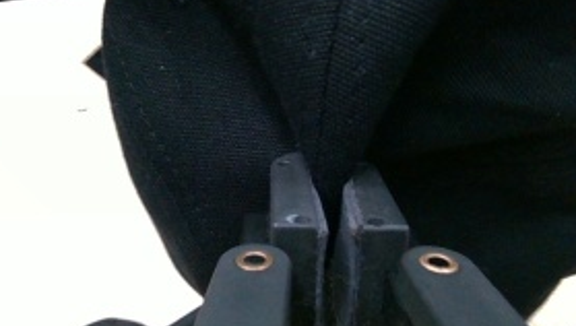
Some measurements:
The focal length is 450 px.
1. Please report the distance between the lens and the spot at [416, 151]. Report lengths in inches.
3.9 in.
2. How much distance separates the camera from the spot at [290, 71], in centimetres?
8.7 cm.
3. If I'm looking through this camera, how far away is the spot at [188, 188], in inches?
4.2 in.
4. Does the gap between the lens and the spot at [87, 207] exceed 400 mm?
No.
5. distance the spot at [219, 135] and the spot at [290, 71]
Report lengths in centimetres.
2.4 cm.
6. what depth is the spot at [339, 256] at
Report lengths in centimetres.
8.7 cm.
